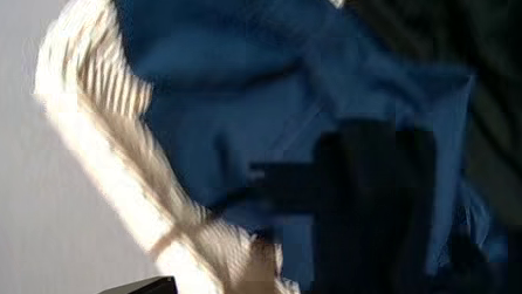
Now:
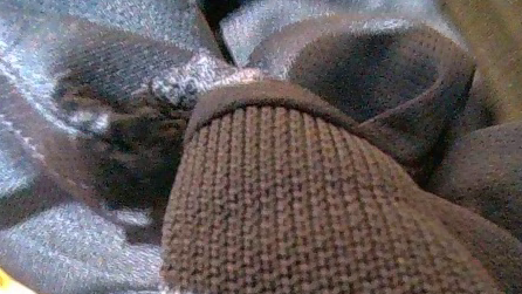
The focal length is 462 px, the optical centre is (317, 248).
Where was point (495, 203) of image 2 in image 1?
[393, 90]
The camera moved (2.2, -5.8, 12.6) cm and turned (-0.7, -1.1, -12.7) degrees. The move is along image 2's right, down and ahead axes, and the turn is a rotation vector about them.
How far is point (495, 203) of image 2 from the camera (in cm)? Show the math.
Same point in image 1: (393, 90)
Lens distortion: small
Without the rotation = (393, 90) rotated by (0.7, 1.1, 12.7) degrees = (436, 105)
Shift in y = 105 − 203 = -98 px
Pixels from centre = 105 − 248 = -143 px
Depth = (focal length × move down − pixels from centre × move ahead) ÷ shift = (462 × (-5.8) − (-143) × 12.6) ÷ (-98) = (-2679.6 − (-1801.8)) ÷ (-98) = -877.8 ÷ (-98) = 9.0 cm
